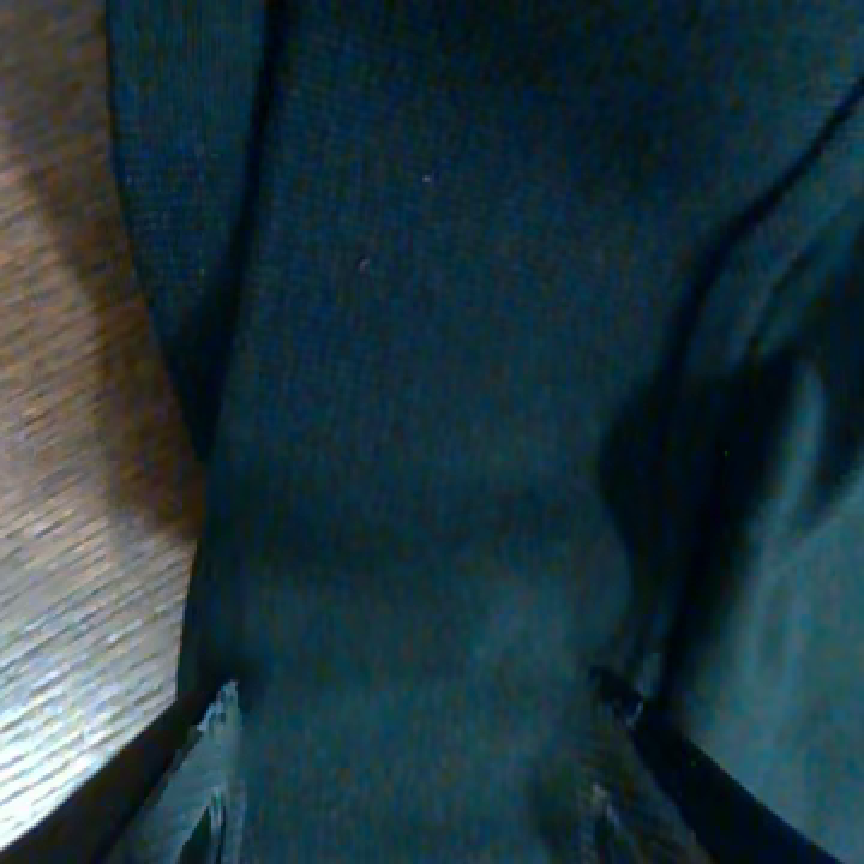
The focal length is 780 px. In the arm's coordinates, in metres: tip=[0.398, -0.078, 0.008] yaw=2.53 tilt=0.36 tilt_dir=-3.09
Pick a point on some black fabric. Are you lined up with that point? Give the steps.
Black fabric: pixel (666, 289)
Spot straight below the gripper: (383, 660)
Error right in the picture ≈ 0.041 m
Error up in the picture ≈ 0.050 m
Picture right, in the arm's axes = (cos(yaw), sin(yaw)) = (cos(2.53), sin(2.53)) = (-0.819, 0.574)
Picture up, in the arm's axes = (-sin(yaw), cos(yaw)) = (-0.574, -0.819)
Move = error right × picture right + error up × picture up = 0.041 × (-0.819, 0.574) + 0.050 × (-0.574, -0.819) = (-0.062, -0.017) m
Goal = tip + move = (0.398, -0.078) + (-0.062, -0.017) = (0.336, -0.095) m
Distance to move = √((-0.062)² + (-0.017)²) = 0.064 m
Lined up (within 0.02 m)? 0.064 ≥ 0.02, so no
